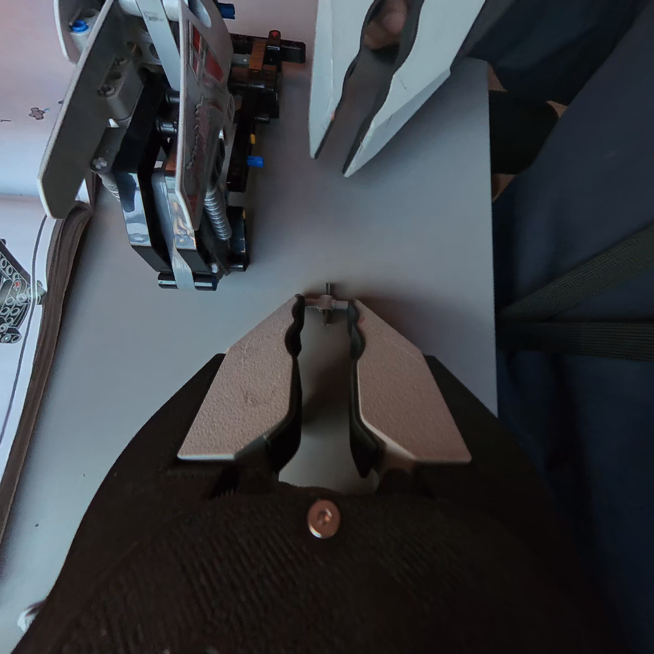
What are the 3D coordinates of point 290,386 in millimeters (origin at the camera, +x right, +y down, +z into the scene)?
(-11, 18, 82)

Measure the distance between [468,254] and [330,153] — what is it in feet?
0.36

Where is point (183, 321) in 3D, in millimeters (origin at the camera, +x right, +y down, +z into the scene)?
(-77, -3, 147)

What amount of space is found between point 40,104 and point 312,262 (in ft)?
0.63

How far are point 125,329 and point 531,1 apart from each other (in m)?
0.34

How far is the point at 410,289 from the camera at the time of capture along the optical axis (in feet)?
0.53

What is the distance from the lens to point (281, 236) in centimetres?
16.4

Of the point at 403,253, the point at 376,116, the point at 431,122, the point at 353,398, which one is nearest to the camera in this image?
the point at 353,398

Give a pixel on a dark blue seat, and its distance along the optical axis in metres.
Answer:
(566, 318), 0.156 metres

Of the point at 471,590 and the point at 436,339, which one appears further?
the point at 436,339

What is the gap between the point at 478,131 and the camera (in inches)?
7.67

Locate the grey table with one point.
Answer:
(389, 230)

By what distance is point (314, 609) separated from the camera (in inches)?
1.58

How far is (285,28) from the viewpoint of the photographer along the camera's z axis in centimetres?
20.4

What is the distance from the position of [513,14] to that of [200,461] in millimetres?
323

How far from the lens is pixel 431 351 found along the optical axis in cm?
15.4

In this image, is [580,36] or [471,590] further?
[580,36]

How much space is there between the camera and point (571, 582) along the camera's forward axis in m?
0.05

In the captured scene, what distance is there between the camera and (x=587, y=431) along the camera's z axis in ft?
0.49
